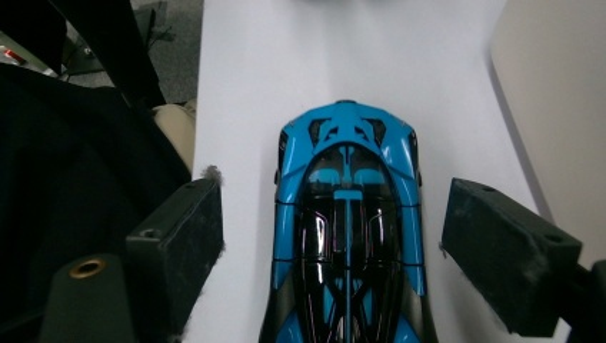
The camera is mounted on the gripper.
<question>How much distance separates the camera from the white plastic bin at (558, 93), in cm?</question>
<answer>12.9</answer>
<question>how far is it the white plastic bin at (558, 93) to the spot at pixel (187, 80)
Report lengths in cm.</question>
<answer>113.6</answer>
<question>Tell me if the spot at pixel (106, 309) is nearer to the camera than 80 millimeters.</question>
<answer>yes</answer>
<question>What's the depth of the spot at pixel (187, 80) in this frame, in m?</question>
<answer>1.100</answer>
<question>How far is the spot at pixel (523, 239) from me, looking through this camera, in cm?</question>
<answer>6.5</answer>
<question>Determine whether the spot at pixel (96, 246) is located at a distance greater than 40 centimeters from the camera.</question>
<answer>no</answer>
